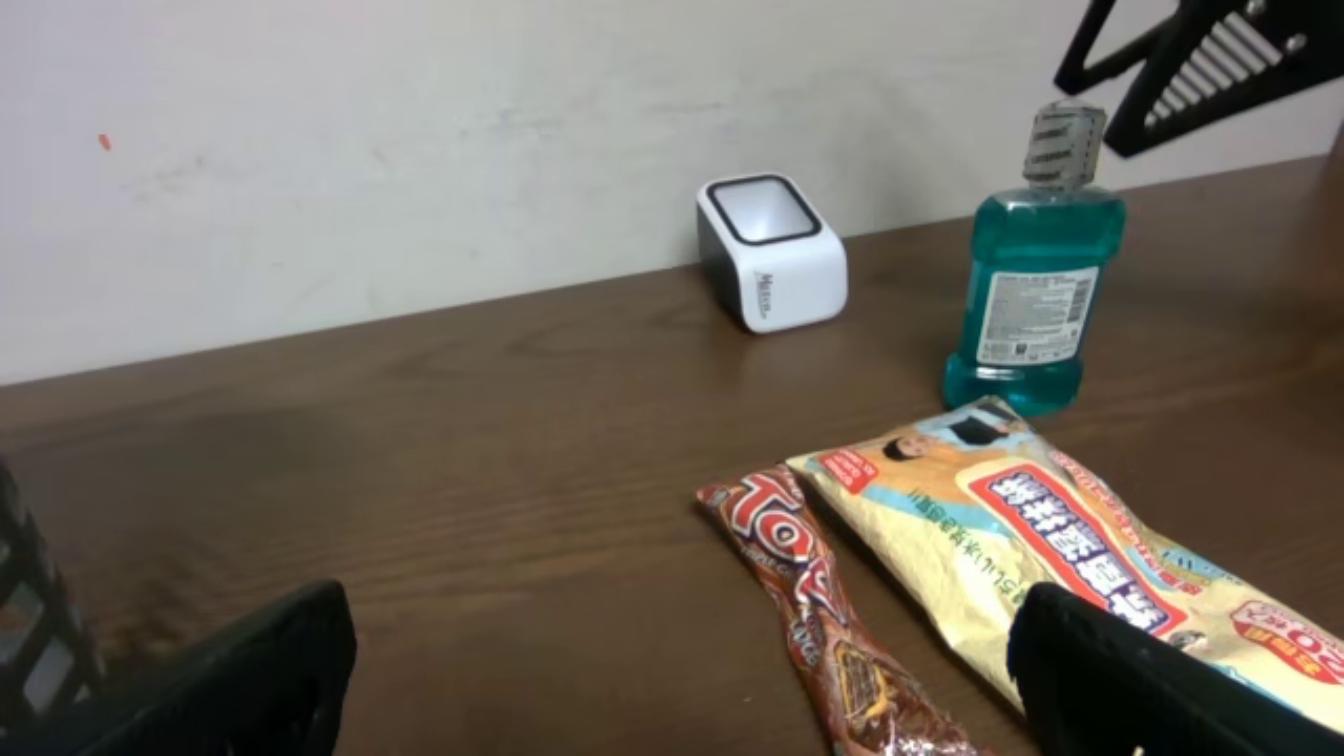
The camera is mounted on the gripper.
Q: What's the z-distance of the bottle from the camera?
A: 351 mm
Q: Say which is more distant from the camera: the white barcode scanner or the packet at pixel (988, 517).
A: the white barcode scanner
Q: Quick check: the white barcode scanner wider than 67 mm? (Y/N)
A: Y
Q: What distance is the cap from the camera at?
A: 326 mm
